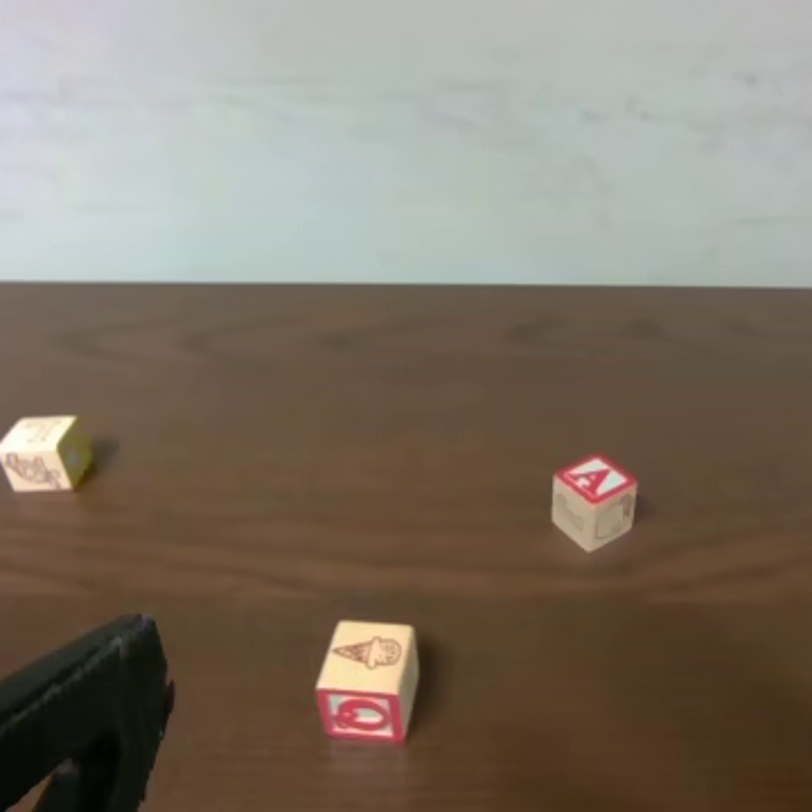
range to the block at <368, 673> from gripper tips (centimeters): 18.1
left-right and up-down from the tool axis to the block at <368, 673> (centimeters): left 5.1 / down 12.3
